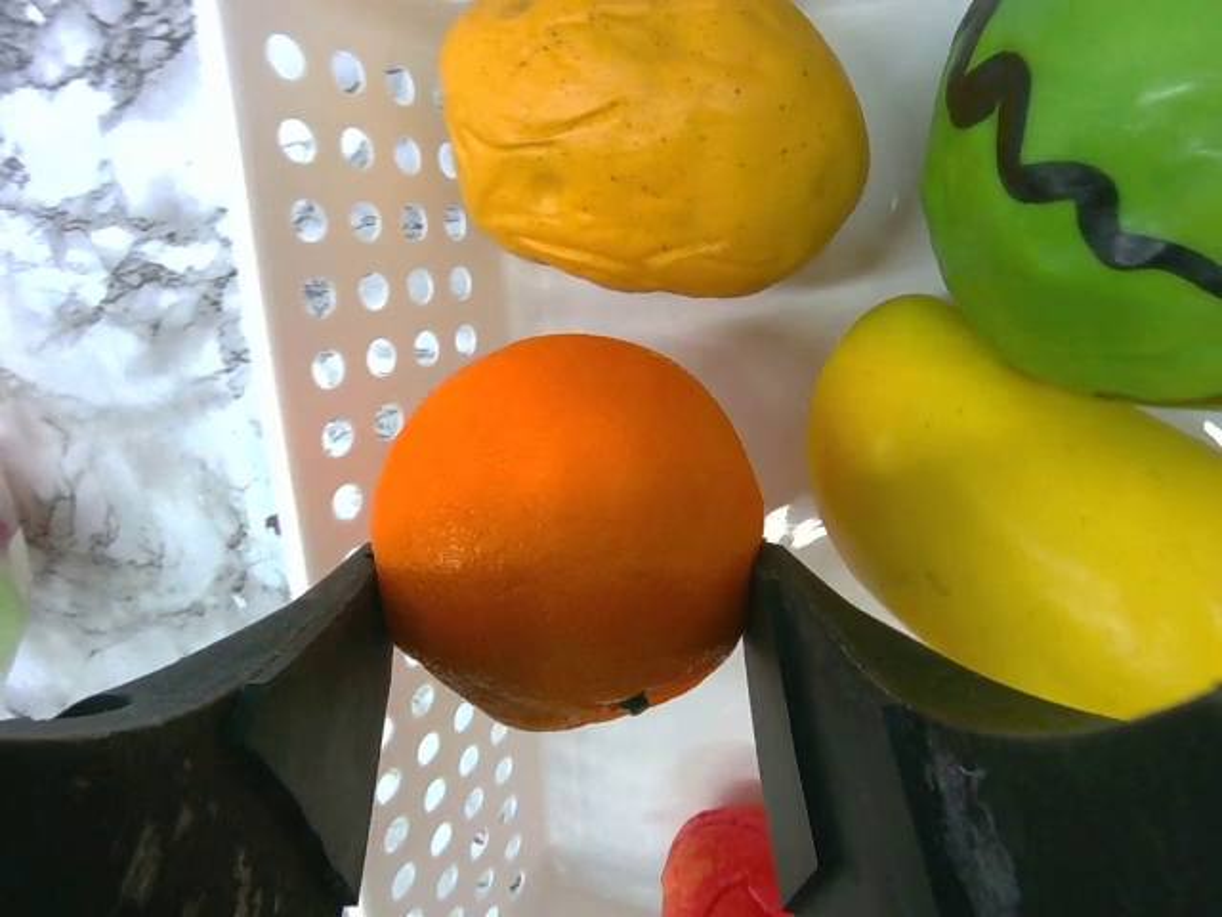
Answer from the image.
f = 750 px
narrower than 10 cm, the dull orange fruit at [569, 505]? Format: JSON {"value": true}
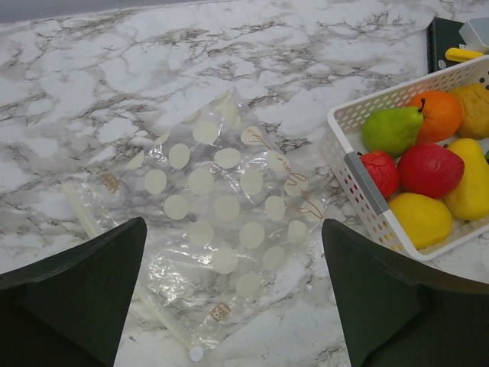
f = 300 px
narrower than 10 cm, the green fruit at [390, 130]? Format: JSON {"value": true}
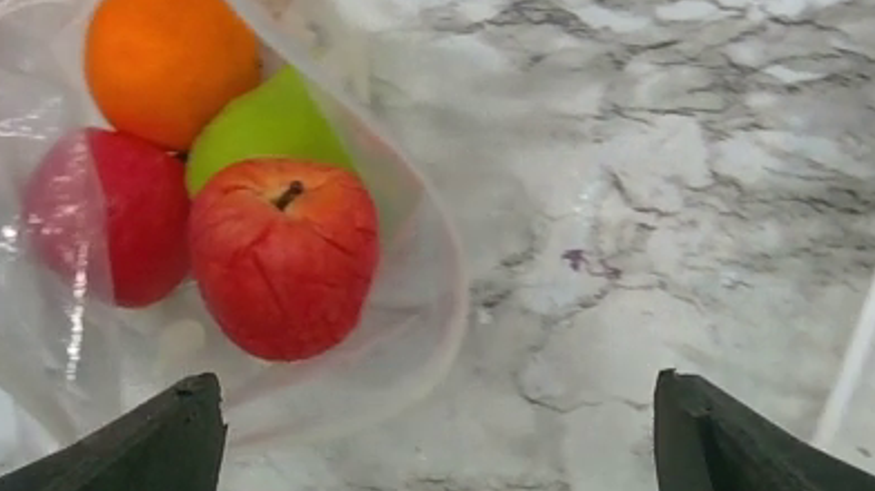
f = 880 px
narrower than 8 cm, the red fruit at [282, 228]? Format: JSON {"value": true}
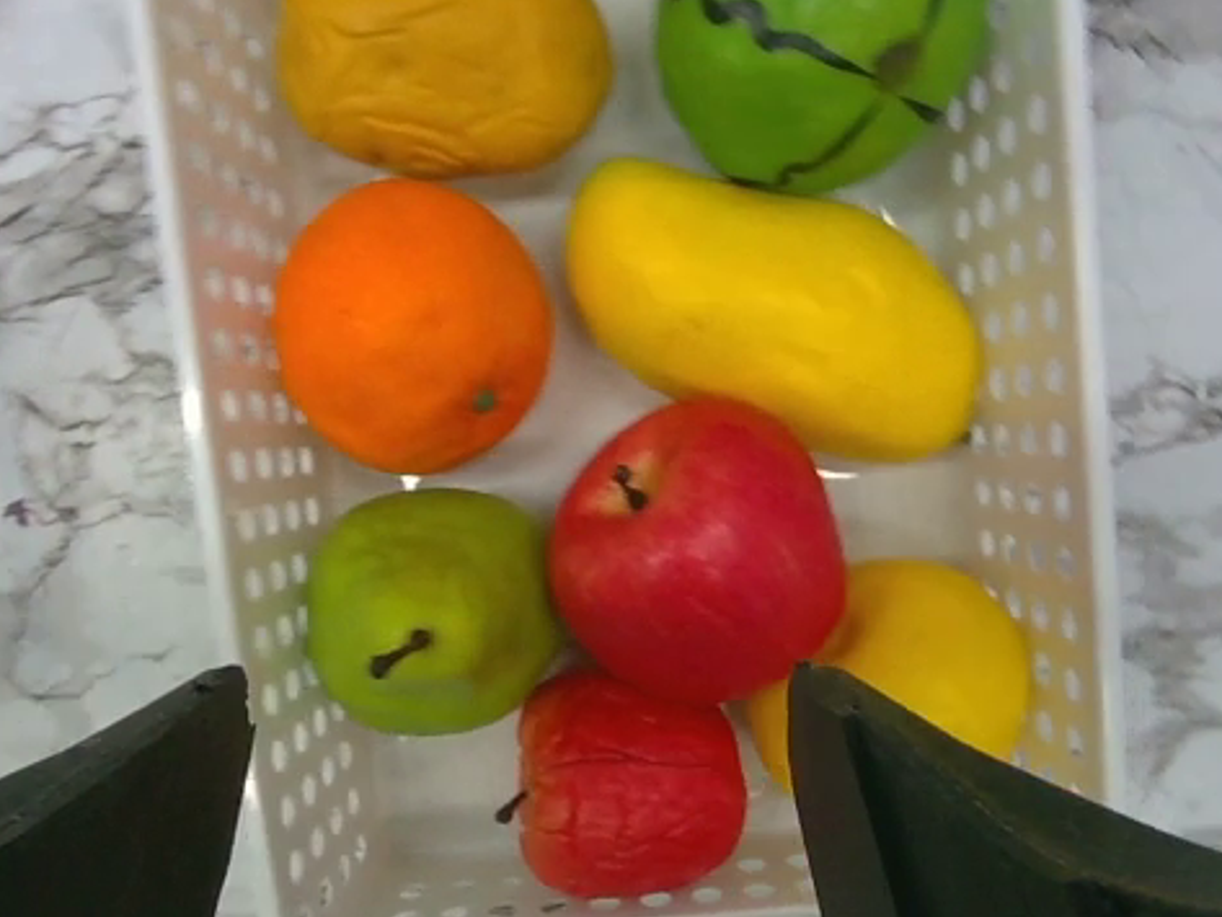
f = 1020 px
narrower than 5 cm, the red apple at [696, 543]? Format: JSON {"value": false}
